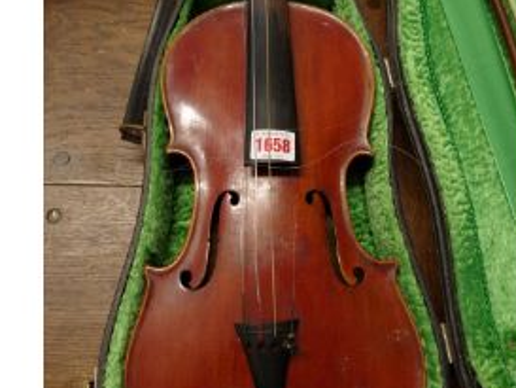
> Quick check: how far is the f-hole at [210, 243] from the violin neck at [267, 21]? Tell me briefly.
18.3 cm or so.
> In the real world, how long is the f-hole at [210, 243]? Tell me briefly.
Somewhere around 7.2 cm.
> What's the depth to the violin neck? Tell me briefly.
53.0 cm or so.
